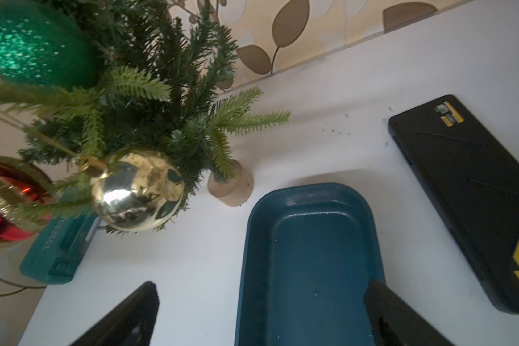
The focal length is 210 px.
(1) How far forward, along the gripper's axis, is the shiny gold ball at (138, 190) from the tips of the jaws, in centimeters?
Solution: 5.7 cm
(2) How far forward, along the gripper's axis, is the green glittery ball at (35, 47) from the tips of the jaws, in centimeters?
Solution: 8.5 cm
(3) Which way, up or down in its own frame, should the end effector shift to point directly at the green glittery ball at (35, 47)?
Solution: Up
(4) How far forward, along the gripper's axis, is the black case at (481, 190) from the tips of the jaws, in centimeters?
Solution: 14.7 cm
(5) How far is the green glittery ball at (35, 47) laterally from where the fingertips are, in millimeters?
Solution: Left by 140 mm
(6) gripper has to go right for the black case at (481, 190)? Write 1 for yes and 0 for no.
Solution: 1
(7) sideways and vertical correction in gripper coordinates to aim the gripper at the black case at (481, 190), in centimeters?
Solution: Right by 25.9 cm, down by 3.3 cm
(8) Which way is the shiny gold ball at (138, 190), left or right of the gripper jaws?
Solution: Left
